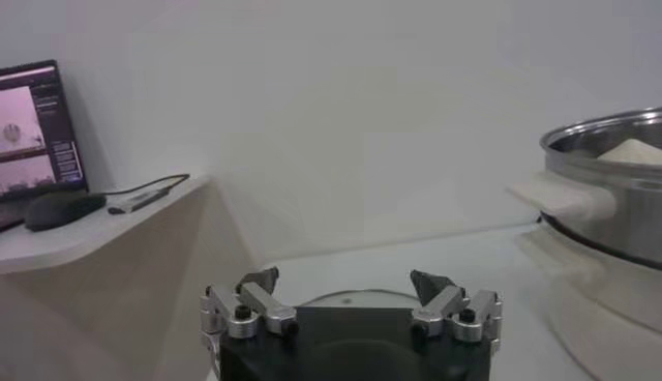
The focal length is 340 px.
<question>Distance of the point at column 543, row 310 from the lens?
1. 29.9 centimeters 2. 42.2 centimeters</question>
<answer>2</answer>
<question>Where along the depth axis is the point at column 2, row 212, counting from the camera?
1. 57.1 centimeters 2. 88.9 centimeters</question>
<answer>1</answer>
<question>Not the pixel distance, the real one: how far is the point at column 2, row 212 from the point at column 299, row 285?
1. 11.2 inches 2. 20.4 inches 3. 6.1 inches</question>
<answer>2</answer>
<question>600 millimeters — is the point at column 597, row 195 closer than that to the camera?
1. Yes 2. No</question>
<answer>1</answer>
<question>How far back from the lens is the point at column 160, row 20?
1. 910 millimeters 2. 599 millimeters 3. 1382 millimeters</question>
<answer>2</answer>
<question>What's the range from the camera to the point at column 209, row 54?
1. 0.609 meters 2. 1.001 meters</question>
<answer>1</answer>
